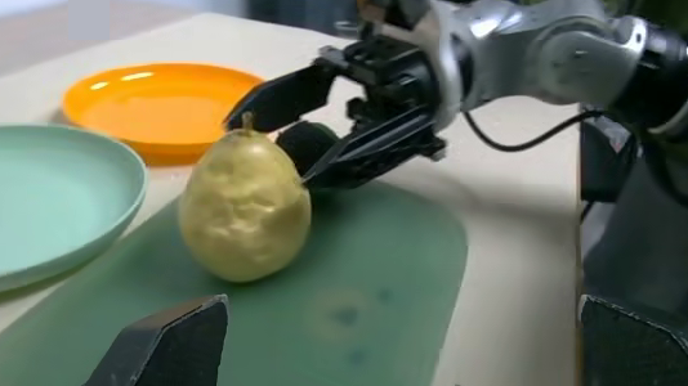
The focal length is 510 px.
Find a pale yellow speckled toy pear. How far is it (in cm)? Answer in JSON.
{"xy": [244, 202], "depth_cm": 26.0}
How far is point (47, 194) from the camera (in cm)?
35.9
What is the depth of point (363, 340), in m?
0.280
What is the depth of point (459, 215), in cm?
39.8
